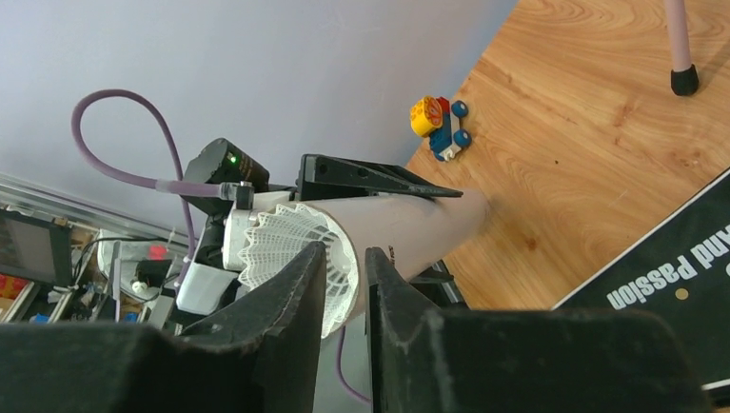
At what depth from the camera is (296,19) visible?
644 millimetres

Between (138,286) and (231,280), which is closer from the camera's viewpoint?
(231,280)

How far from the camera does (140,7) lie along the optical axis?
590mm

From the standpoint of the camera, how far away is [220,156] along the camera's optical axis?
13.73 inches

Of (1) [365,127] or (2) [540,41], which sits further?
(1) [365,127]

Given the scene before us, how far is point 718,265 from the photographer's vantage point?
0.31 metres

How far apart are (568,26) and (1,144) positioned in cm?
88.7

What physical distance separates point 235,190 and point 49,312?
4501 mm

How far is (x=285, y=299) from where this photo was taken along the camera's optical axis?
0.324 feet

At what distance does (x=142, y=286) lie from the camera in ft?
4.29

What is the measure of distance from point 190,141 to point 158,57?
0.15m

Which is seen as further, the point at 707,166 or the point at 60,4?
the point at 60,4

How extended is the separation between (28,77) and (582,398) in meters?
0.81

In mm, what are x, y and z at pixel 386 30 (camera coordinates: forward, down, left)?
(682, -295, -37)

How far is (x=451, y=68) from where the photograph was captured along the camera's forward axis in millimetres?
739

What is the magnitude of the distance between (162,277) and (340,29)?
3.592 feet

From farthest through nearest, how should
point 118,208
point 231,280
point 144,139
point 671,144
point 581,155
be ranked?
point 118,208 > point 144,139 > point 231,280 > point 581,155 > point 671,144

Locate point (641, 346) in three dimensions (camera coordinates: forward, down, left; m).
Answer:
(0.033, 0.011, -0.022)

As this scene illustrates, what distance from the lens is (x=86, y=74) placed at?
0.62 meters

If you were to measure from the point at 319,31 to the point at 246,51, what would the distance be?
0.400 ft

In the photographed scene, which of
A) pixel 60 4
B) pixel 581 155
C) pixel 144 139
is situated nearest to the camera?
pixel 581 155

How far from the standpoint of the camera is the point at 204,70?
2.151 ft

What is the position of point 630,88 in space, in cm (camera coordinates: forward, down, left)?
(43.7, -12.7, -28.5)
